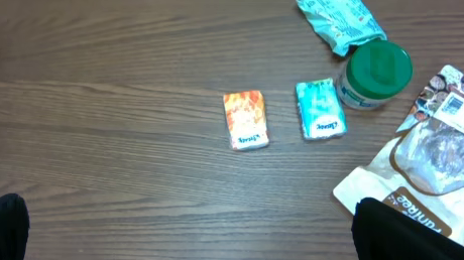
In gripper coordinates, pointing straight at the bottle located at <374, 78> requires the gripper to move down.
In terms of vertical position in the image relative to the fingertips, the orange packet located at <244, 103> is further up.
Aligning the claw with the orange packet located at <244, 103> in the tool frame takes 6.0cm right and 12.3cm down.
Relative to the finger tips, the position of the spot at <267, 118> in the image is higher.
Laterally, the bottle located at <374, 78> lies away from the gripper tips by 19.6cm right.
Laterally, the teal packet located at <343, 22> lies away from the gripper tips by 19.8cm right.
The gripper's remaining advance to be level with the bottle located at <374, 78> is 26.8cm.
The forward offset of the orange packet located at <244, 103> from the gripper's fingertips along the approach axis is 32.4cm.
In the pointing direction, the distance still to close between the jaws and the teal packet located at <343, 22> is 37.8cm.
